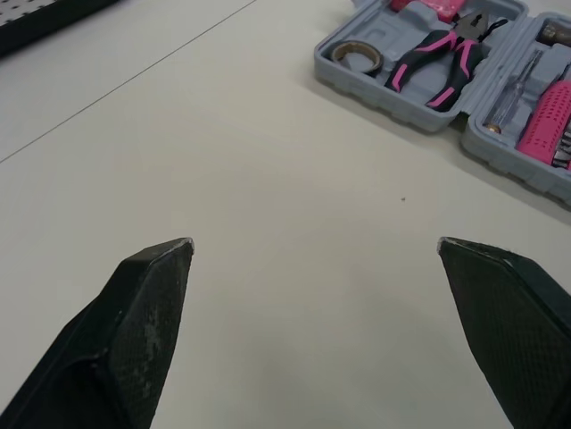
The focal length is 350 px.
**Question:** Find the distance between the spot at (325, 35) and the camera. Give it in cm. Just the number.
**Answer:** 32.2

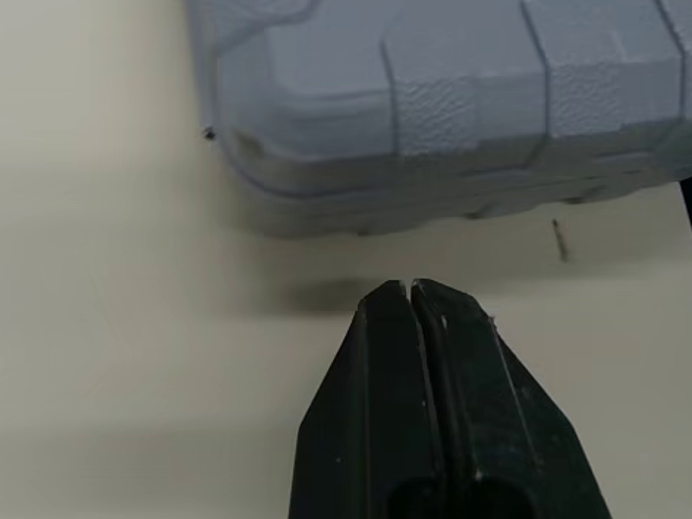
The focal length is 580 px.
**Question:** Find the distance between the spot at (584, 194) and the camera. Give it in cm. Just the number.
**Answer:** 12.2

